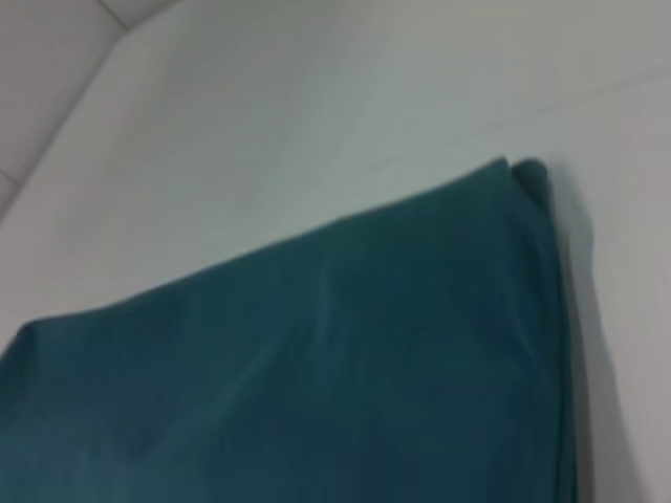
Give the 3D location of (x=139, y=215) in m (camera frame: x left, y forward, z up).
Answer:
(0.208, 0.660, 0.041)

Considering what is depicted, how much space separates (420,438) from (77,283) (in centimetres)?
47.5

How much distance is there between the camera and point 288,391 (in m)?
0.360

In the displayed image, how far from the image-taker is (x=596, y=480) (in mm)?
245

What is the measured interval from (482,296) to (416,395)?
60mm

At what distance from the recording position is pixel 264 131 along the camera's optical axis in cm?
60.3

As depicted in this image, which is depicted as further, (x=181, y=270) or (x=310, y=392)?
(x=181, y=270)

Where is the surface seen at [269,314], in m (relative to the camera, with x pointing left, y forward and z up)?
(0.047, 0.413, -0.039)

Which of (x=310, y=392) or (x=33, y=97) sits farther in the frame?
(x=33, y=97)

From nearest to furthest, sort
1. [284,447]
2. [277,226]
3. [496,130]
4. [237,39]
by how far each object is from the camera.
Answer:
[284,447], [496,130], [277,226], [237,39]

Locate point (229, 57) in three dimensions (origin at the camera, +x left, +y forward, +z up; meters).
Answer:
(0.140, 0.796, 0.246)

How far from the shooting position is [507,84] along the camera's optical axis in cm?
42.5

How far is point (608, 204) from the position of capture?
0.319 meters

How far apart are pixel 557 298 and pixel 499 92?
0.179 metres

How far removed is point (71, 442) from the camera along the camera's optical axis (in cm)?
46.5

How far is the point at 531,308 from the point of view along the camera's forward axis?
11.83 inches

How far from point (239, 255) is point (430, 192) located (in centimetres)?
17.2

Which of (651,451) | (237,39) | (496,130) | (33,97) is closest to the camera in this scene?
(651,451)

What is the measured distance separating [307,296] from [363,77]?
0.780 feet

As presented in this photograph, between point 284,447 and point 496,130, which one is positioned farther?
point 496,130

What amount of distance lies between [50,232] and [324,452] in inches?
23.93

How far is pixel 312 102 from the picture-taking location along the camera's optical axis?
579 millimetres

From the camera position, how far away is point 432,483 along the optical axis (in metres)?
0.277
